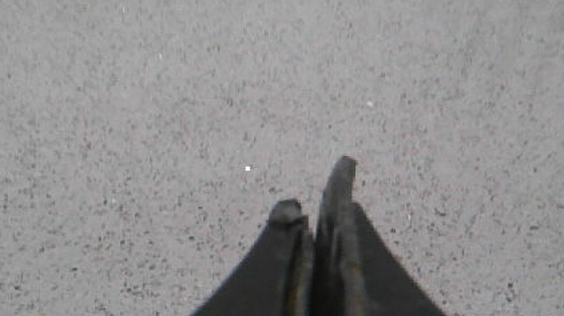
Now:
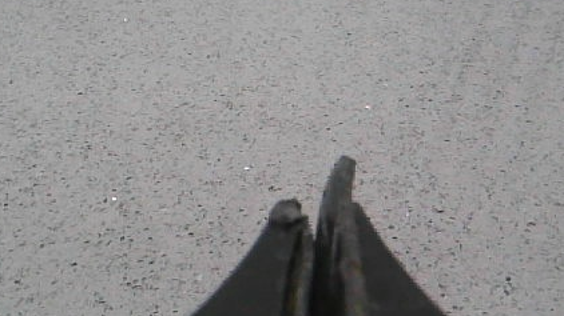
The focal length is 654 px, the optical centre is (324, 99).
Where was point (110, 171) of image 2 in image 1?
[109, 171]
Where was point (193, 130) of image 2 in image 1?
[193, 127]
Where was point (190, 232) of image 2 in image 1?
[190, 236]
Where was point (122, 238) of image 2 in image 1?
[122, 241]
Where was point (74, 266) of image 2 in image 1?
[74, 271]
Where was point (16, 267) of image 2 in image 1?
[16, 272]
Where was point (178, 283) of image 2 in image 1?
[179, 289]
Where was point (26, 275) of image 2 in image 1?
[26, 280]
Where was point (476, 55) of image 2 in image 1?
[480, 47]
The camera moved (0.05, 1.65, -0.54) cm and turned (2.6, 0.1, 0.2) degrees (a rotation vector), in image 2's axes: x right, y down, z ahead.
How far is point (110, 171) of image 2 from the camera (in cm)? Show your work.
Same point in image 1: (109, 171)
Lens distortion: small
Corrected for the turn = (109, 171) rotated by (-2.6, -0.1, -0.2) degrees = (107, 202)
Parallax in y = 202 - 171 = 31 px
Pixels from centre = 202 - 99 = 103 px
Depth = (focal length · move down - pixels from centre · move ahead) / parallax = (654 · 1.65 - 103 · (-0.54)) / 31 = (1079.1 - (-55.62)) / 31 = 1134.72 / 31 = 36.6 cm
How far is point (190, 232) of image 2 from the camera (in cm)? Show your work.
Same point in image 1: (190, 236)
Lens distortion: small
Corrected for the turn = (190, 236) rotated by (-2.6, -0.1, -0.2) degrees = (188, 268)
Parallax in y = 268 - 232 = 36 px
Pixels from centre = 268 - 99 = 169 px
Depth = (focal length · move down - pixels from centre · move ahead) / parallax = (654 · 1.65 - 169 · (-0.54)) / 36 = (1079.1 - (-91.26)) / 36 = 1170.36 / 36 = 32.5 cm
